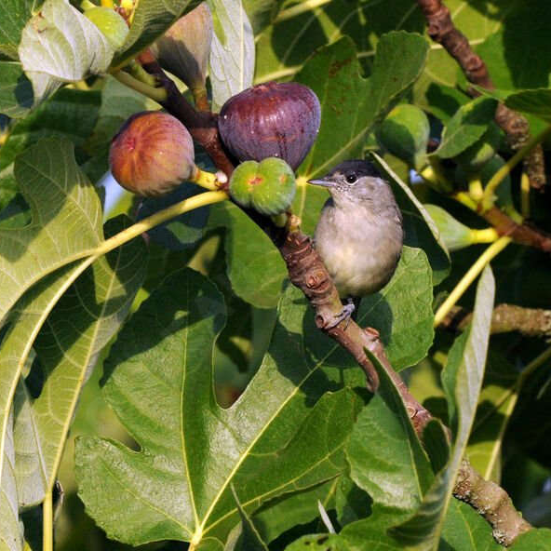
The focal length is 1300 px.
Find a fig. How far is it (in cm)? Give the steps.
Position in the image: (271, 123)
Opposite edges: (219, 129), (320, 115)
Size in the image = sqrt((320 - 219)**2 + (129 - 115)**2) = 102 px
Physical size ~ 4.4 cm
Depth = focal length * physical size / size in the image = 1300 * 4.4 / 102 = 56.1 cm
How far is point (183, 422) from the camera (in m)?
0.679
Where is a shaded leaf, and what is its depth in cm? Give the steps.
Position in the image: (73, 360)
Opposite edges: (20, 503), (128, 221)
Size in the image = sqrt((128 - 20)**2 + (503 - 221)**2) = 302 px
Physical size ~ 15.6 cm
Depth = focal length * physical size / size in the image = 1300 * 15.6 / 302 = 67.2 cm
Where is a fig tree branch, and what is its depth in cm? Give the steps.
Position in the image: (327, 295)
Opposite edges: (141, 57), (513, 537)
Size in the image = sqrt((513 - 141)**2 + (537 - 57)**2) = 607 px
Physical size ~ 26.5 cm
Depth = focal length * physical size / size in the image = 1300 * 26.5 / 607 = 56.8 cm
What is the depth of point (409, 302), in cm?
66.4
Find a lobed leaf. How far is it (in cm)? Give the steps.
Position in the image: (205, 429)
Opposite edges: (93, 516), (302, 315)
Size in the image = sqrt((302 - 93)**2 + (516 - 315)**2) = 290 px
Physical size ~ 14.8 cm
Depth = focal length * physical size / size in the image = 1300 * 14.8 / 290 = 66.3 cm
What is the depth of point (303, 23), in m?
0.876
